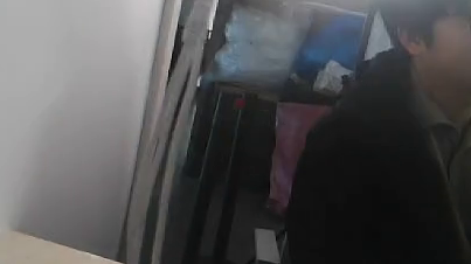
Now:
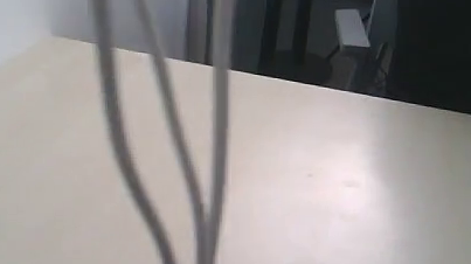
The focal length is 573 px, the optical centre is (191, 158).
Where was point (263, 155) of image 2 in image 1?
out of view
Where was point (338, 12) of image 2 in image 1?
[257, 230]
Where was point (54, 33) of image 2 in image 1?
[12, 227]
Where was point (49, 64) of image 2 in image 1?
[6, 255]
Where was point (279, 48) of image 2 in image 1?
[202, 254]
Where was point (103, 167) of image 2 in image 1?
out of view
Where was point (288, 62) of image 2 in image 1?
out of view
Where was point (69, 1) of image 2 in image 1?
[29, 201]
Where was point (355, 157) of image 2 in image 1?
out of view
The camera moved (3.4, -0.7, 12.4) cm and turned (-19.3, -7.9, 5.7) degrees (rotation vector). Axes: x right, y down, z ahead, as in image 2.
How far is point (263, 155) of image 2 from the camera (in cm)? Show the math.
In image 1: out of view, so can't triangulate
Estimated depth ≈ 57.6 cm
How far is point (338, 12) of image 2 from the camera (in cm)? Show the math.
In image 1: (257, 230)
Lens distortion: small
Without the rotation = (257, 230) rotated by (19.3, 7.9, -5.7) degrees = (339, 23)
Disparity in y = 23 − 12 = 11 px
Pixels from centre = 23 − 158 = -135 px
Depth = (focal length × move down − pixels from centre × move ahead) ÷ disparity = (573 × (-0.7) − (-135) × 12.4) ÷ 11 = (-401.1 − (-1674)) ÷ 11 = 1272.9 ÷ 11 = 115.7 cm
